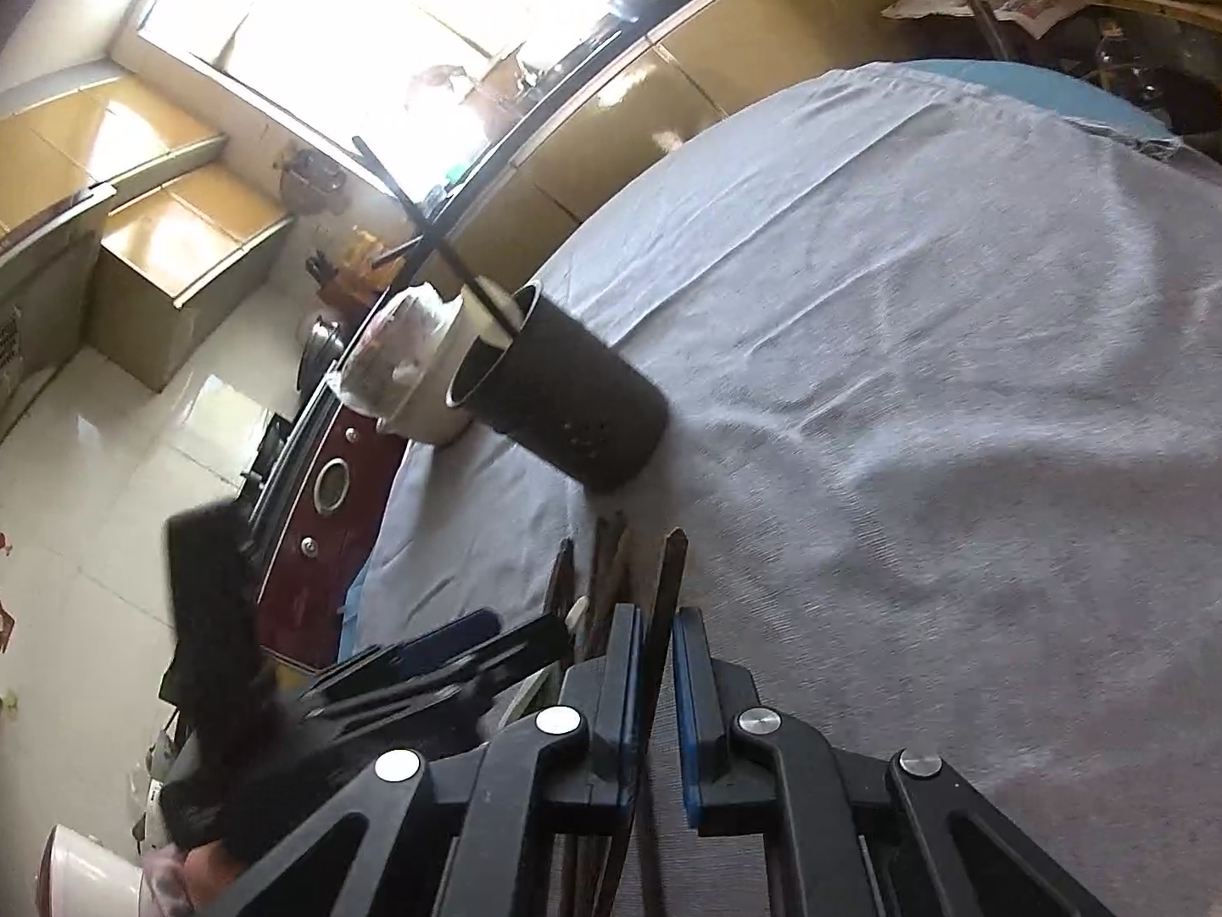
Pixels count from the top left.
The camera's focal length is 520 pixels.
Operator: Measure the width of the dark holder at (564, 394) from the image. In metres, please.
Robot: 0.069
